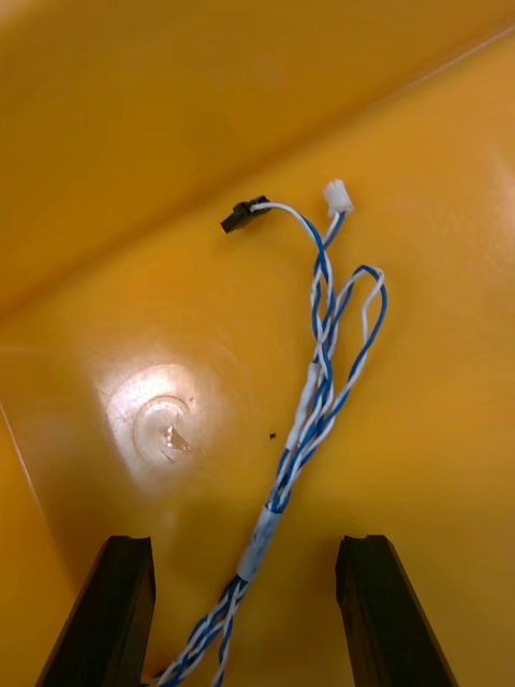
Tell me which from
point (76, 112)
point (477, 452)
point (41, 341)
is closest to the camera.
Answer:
point (76, 112)

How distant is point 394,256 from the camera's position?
110 mm

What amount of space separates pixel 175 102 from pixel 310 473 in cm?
9.3

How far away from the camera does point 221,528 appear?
11.6cm

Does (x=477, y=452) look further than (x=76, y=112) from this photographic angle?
Yes

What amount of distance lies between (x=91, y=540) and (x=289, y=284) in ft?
0.308

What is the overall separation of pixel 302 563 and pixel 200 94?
115 mm

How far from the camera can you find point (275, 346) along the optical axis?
0.115 meters

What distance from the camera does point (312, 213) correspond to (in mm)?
114

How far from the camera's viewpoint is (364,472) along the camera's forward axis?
0.109 m

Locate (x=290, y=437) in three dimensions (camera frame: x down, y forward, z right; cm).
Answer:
(2.5, 11.0, 1.1)

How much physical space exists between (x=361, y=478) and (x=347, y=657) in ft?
0.151

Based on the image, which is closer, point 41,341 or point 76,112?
point 76,112

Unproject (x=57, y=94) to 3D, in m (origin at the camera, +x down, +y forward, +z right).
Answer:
(-0.044, 0.075, -0.034)

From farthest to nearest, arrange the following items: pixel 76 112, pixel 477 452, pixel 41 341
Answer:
1. pixel 41 341
2. pixel 477 452
3. pixel 76 112

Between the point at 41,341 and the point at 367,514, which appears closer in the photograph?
the point at 367,514

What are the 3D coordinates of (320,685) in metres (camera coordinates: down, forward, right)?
(0.089, 0.108, 0.019)

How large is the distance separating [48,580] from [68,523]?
1.5cm

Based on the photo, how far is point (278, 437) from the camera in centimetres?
11.4

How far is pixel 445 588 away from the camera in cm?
10.3

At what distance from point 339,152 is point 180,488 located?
102mm

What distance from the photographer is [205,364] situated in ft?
0.390

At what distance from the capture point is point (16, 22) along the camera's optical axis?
2.45 inches
